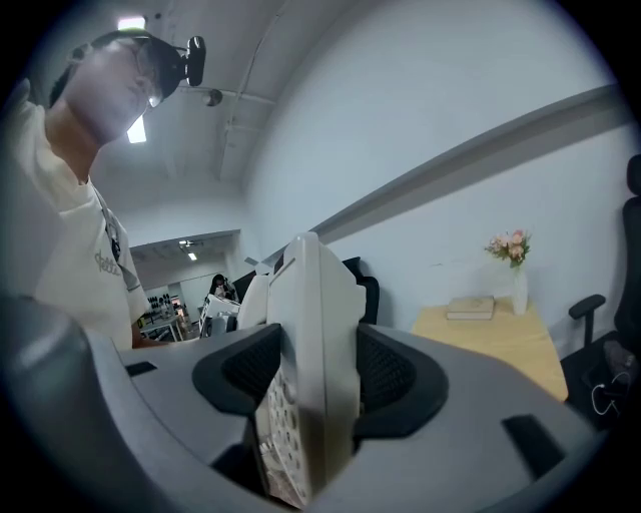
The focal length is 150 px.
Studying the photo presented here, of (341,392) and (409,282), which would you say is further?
(409,282)

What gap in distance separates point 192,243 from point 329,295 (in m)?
6.015

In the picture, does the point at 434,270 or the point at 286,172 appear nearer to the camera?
the point at 434,270

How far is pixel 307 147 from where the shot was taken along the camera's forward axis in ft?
3.653

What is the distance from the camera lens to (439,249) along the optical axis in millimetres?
706

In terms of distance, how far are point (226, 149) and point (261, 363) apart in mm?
2818

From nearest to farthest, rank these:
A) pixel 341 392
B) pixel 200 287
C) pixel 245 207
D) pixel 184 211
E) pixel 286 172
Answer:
pixel 341 392
pixel 286 172
pixel 184 211
pixel 245 207
pixel 200 287

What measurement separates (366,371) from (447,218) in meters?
0.889

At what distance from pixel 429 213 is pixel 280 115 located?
181.2 centimetres

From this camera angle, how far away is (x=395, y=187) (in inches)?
31.94

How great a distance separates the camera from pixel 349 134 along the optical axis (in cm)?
79.9

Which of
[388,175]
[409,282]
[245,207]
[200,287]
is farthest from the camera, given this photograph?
[200,287]

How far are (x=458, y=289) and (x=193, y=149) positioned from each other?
11.351 ft

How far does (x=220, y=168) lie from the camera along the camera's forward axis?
7.166 feet

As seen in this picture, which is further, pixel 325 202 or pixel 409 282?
pixel 325 202

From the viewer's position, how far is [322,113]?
0.913 m

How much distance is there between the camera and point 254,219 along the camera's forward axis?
246.7cm

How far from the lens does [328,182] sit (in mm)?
1024

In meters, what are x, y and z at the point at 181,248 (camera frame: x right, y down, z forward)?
(-4.589, -0.184, 3.977)

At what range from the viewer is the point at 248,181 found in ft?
7.984

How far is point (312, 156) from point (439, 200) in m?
0.955

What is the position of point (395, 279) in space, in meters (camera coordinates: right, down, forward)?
(0.501, 0.165, 0.950)

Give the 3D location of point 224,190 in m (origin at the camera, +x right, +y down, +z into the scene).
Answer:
(-1.841, -1.227, 2.509)
